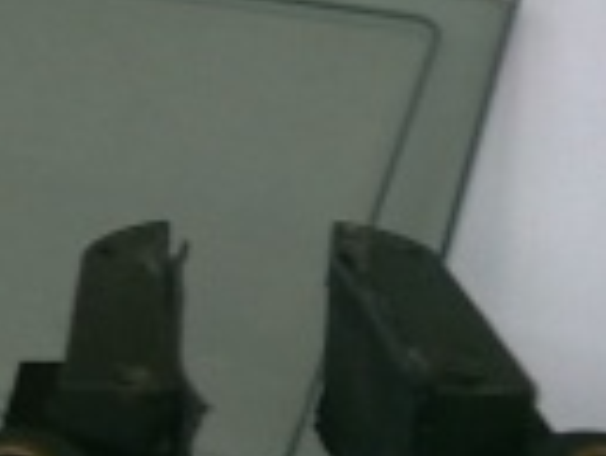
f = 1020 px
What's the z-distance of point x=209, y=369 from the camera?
approximately 6.5 in
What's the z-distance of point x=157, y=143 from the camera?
approximately 7.6 in
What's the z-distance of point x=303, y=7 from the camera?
approximately 8.3 in
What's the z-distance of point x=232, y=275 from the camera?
approximately 6.9 in
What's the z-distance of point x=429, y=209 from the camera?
approximately 7.2 in
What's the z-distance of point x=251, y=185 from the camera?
approximately 7.3 in
